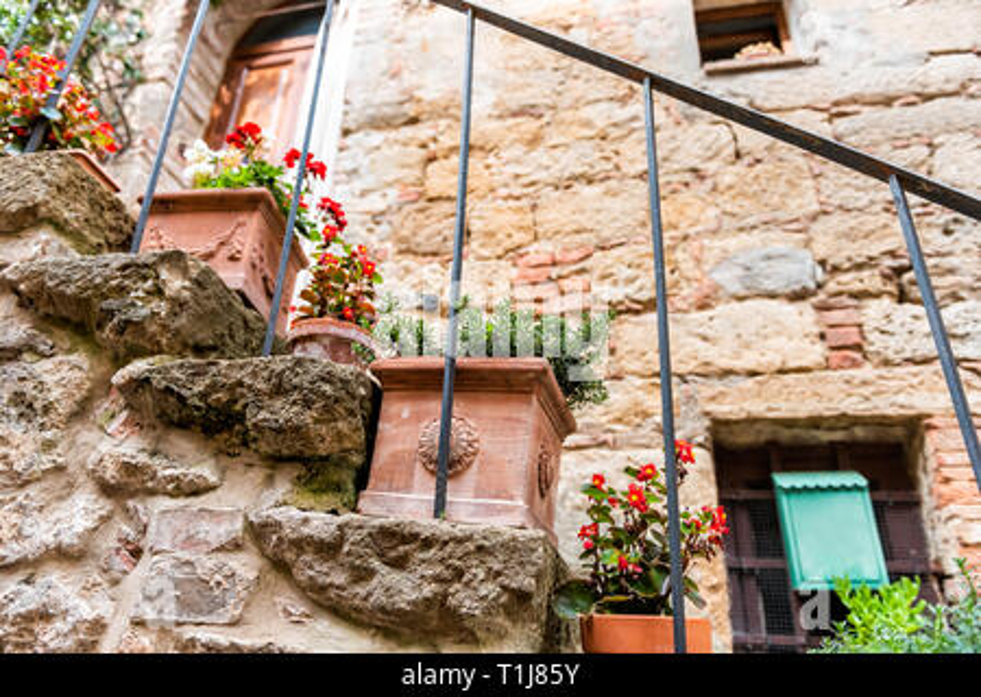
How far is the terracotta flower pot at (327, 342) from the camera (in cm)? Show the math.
Opposite edges: (288, 333), (378, 352)
Actual size ≈ 24.1 cm
Size in pixels = √((378 − 288)² + (352 − 333)²) = 92 px
Focal length ≈ 650 px
Depth = focal length × actual size / size in pixels = 650 × 24.1 / 92 = 170.3 cm
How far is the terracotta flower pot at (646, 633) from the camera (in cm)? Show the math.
Opposite edges: (580, 633), (711, 633)
Actual size ≈ 26.6 cm
Size in pixels = 711 − 580 = 131 px
Depth = focal length × actual size / size in pixels = 650 × 26.6 / 131 = 132.0 cm
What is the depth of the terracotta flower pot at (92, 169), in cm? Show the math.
Opposite edges: (71, 149), (120, 192)
Actual size ≈ 15.9 cm
Size in pixels = √((120 − 71)² + (192 − 149)²) = 65 px
Depth = focal length × actual size / size in pixels = 650 × 15.9 / 65 = 159.0 cm
